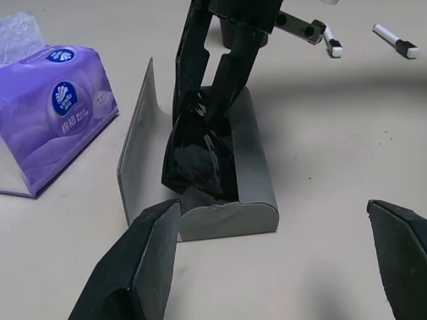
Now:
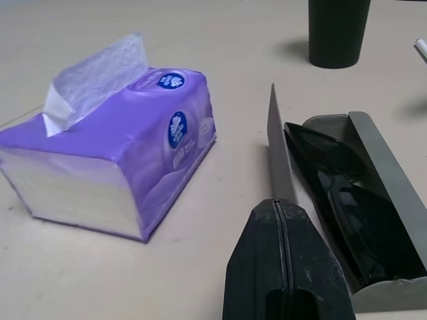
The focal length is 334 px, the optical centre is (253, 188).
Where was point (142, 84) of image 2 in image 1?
[33, 58]
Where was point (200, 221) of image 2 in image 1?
[89, 179]
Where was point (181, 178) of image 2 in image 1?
[74, 143]
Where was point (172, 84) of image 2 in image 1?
[61, 58]
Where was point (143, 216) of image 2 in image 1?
[27, 173]
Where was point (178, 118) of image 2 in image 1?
[65, 88]
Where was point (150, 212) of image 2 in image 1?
[36, 170]
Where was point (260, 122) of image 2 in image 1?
[163, 97]
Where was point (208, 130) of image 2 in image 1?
[106, 103]
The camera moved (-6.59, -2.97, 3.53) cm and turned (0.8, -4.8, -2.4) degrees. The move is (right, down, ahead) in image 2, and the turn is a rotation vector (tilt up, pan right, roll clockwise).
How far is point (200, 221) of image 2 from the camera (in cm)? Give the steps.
In image 1: (89, 179)
Lens distortion: small
With the camera's turn undone = (89, 179) rotated by (-0.8, 4.8, 2.4) degrees = (123, 178)
Disparity in x = 123 − 200 = -77 px
Pixels from centre = 123 − 253 = -130 px
Depth = (focal length × move right − pixels from centre × move ahead) ÷ disparity = (334 × (-6.59) − (-130) × 3.53) ÷ (-77) = (-2201.06 − (-458.9)) ÷ (-77) = -1742.16 ÷ (-77) = 22.6 cm
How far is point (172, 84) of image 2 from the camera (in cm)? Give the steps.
In image 1: (61, 58)
Lens distortion: small
With the camera's turn undone = (61, 58) rotated by (-0.8, 4.8, 2.4) degrees = (103, 62)
Disparity in x = 103 − 172 = -69 px
Pixels from centre = 103 − 253 = -150 px
Depth = (focal length × move right − pixels from centre × move ahead) ÷ disparity = (334 × (-6.59) − (-150) × 3.53) ÷ (-69) = (-2201.06 − (-529.5)) ÷ (-69) = -1671.56 ÷ (-69) = 24.2 cm
